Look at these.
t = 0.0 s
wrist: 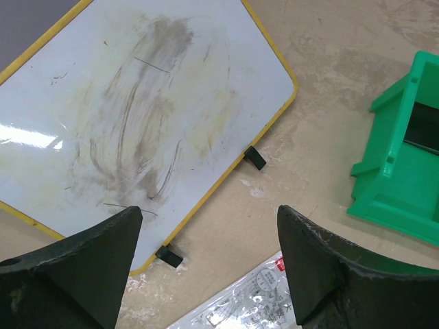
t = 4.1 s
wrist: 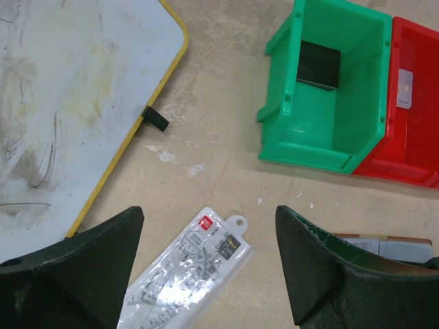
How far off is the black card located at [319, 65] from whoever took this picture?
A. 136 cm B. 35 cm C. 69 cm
B
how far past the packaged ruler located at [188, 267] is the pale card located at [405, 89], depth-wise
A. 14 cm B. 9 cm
B
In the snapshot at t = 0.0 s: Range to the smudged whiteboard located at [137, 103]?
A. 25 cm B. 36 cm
A
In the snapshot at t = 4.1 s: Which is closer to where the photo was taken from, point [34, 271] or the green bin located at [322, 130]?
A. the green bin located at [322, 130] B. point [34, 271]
B
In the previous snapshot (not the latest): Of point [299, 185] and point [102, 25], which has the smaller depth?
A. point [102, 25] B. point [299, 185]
A
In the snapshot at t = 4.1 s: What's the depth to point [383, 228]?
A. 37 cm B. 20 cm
A
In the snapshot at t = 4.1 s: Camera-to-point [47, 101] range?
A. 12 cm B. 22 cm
B
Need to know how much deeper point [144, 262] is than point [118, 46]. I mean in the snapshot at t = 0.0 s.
6 cm
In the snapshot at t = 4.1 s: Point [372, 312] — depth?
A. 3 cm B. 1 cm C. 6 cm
C
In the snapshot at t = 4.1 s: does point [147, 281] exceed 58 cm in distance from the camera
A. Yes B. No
B
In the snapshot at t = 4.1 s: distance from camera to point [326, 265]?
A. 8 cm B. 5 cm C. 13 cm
A
